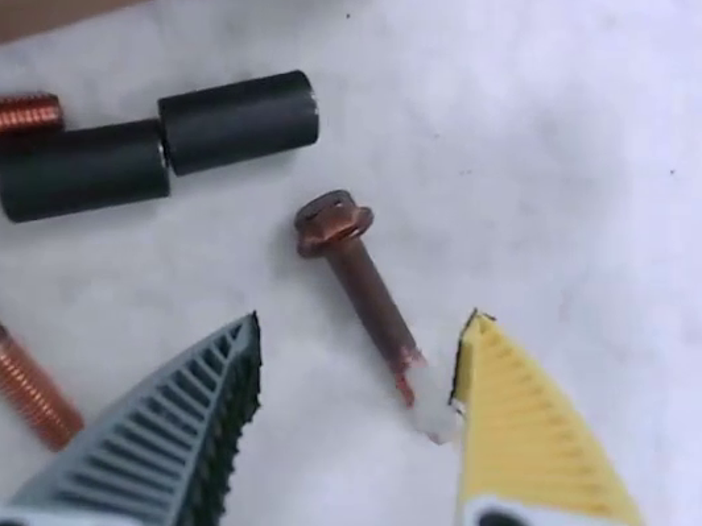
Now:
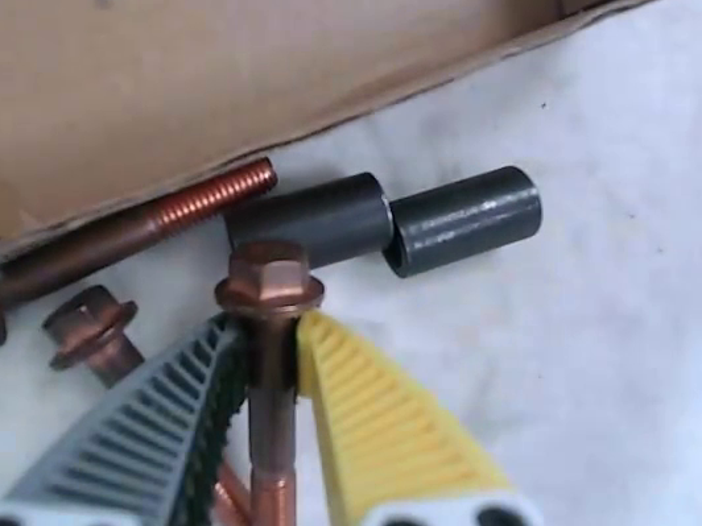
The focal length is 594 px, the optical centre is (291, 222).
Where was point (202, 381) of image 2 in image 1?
on the gripper
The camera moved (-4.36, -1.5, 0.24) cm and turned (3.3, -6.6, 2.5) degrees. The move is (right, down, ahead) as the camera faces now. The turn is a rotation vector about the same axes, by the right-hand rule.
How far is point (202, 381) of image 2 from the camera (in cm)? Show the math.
In image 1: it moves with the camera, so can't triangulate
Estimated depth ≈ 10.5 cm
